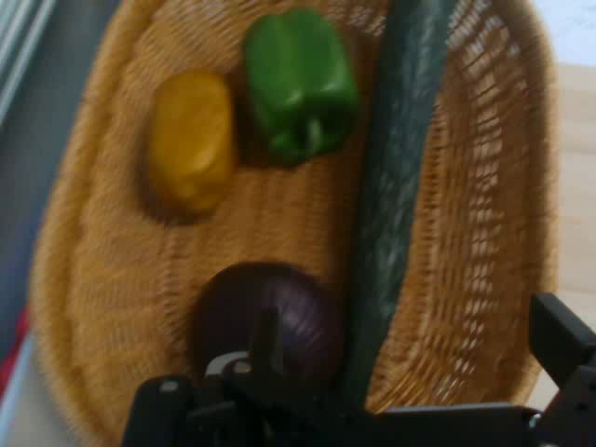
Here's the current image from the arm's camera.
> Along the viewing direction, how far away is the basket wall seen at x=484, y=279? A rough figure will do. Spell it out.
thirty-two centimetres
> Along the viewing direction, how far away is the spot at x=74, y=268? A rough figure will do. Spell it out.
thirty-one centimetres
> Along the viewing direction, how far away is the onion seen at x=305, y=318? A rough figure will do. Spell it out.
twenty-seven centimetres
> Along the viewing direction, how far away is the spot at x=265, y=203? A rough figure will do. Spell it out.
thirty-five centimetres
> Along the viewing direction, how far away is the spot at x=110, y=198? A rough figure will do. Spell it out.
thirty-three centimetres
> Along the viewing direction, how far away is the spot at x=358, y=220? A rough figure will do. Spell it out.
thirty-two centimetres
> Does the spot at x=413, y=320 appear deeper in the image than the spot at x=509, y=361? Return a boolean.
true
> What's the camera depth reading for the spot at x=81, y=292? A rough figure will do. Spell it out.
thirty-one centimetres
